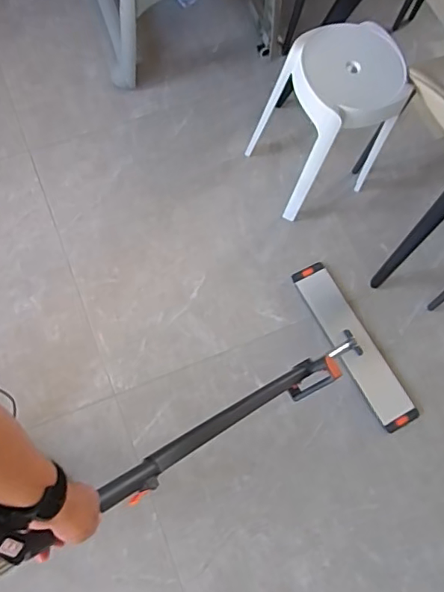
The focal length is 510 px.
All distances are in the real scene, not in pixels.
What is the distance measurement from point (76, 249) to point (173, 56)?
839 mm

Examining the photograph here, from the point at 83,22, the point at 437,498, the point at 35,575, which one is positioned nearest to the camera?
the point at 35,575

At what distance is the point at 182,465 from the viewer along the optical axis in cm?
133.3

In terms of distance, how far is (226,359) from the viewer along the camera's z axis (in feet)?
4.650

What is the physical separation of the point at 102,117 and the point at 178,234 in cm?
47.2

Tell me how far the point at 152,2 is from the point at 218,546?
1.475m

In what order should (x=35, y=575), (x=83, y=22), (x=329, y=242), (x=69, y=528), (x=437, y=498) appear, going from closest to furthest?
(x=69, y=528), (x=35, y=575), (x=437, y=498), (x=329, y=242), (x=83, y=22)

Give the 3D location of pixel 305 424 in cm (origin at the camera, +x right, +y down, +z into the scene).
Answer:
(21.8, 33.9, 137.9)

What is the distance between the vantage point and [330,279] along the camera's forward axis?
152.1 cm

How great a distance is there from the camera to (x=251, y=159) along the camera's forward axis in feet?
5.387

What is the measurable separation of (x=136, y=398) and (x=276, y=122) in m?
0.963

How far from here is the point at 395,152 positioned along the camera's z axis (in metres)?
1.711

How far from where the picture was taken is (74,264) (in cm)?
144.9

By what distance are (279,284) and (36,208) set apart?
74.8cm

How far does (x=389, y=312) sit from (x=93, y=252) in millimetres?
880

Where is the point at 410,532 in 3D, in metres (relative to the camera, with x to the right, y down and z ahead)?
(0.473, 0.594, 1.339)

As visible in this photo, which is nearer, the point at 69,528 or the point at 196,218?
the point at 69,528

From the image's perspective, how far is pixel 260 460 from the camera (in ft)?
4.451

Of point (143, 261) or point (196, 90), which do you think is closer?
point (143, 261)

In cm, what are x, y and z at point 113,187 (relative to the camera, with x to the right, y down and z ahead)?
(-33.5, -33.3, 154.2)

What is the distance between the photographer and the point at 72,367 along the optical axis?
1375 mm

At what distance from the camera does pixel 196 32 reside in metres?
1.778
